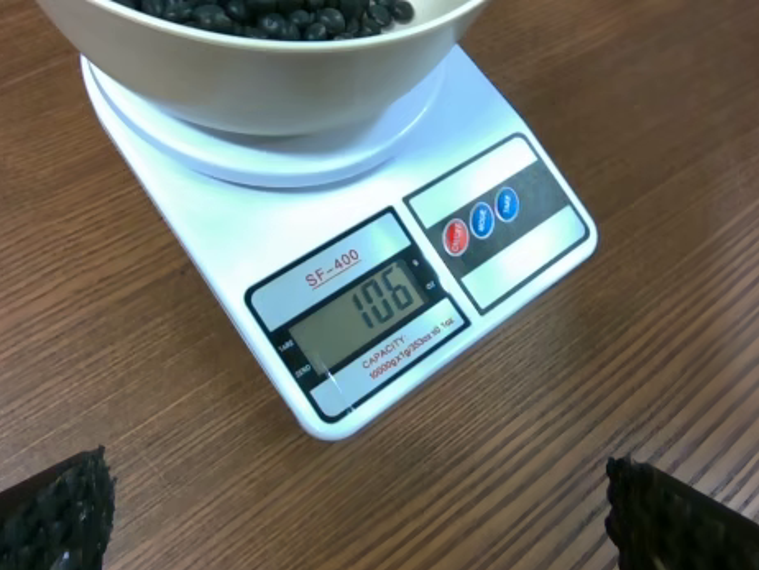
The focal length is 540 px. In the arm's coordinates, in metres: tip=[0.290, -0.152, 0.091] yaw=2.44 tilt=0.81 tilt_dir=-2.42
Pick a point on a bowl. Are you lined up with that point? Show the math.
Bowl: at (257, 82)
Spot straight below the gripper: (321, 486)
Offset right in the picture ≈ -0.027 m
Offset up in the picture ≈ 0.096 m
Picture right, in the arm's axes = (cos(yaw), sin(yaw)) = (cos(2.44), sin(2.44)) = (-0.764, 0.645)
Picture up, in the arm's axes = (-sin(yaw), cos(yaw)) = (-0.645, -0.764)
Move = offset right × picture right + offset up × picture up = -0.027 × (-0.764, 0.645) + 0.096 × (-0.645, -0.764) = (-0.041, -0.091) m
Target = tip + move = (0.290, -0.152) + (-0.041, -0.091) = (0.249, -0.243) m
Length of the move = √((-0.041)² + (-0.091)²) = 0.100 m
Lined up (within 0.02 m)? 0.100 ≥ 0.02, so no
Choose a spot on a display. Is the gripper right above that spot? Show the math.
Display: at (363, 304)
Spot straight below the gripper: (321, 486)
Offset right in the picture ≈ 0.011 m
Offset up in the picture ≈ 0.063 m
Picture right, in the arm's axes = (cos(yaw), sin(yaw)) = (cos(2.44), sin(2.44)) = (-0.764, 0.645)
Picture up, in the arm's axes = (-sin(yaw), cos(yaw)) = (-0.645, -0.764)
Move = offset right × picture right + offset up × picture up = 0.011 × (-0.764, 0.645) + 0.063 × (-0.645, -0.764) = (-0.049, -0.041) m
Target = tip + move = (0.290, -0.152) + (-0.049, -0.041) = (0.241, -0.193) m
Length of the move = √((-0.049)² + (-0.041)²) = 0.064 m
Lined up (within 0.02 m)? 0.064 ≥ 0.02, so no
